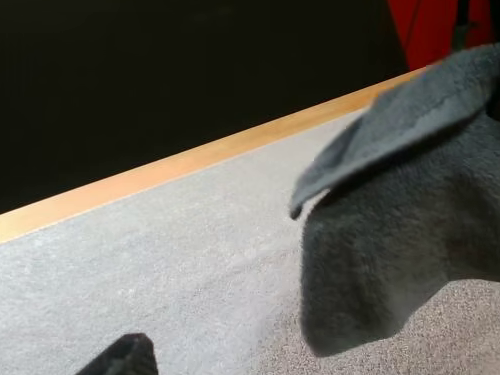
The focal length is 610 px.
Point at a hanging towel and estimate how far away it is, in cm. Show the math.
Position in the image: (448, 220)
Opposite edges: (415, 79), (472, 278)
Span in the image = sqrt((472 - 415)^2 + (278 - 79)^2) = 207 px
Actual span ≈ 10.3 cm
Distance from the camera = focal length * actual span / span in the image = 610 * 10.3 / 207 = 30.4 cm
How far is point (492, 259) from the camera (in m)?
0.296
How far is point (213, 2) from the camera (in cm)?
123.7
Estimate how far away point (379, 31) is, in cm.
155.4
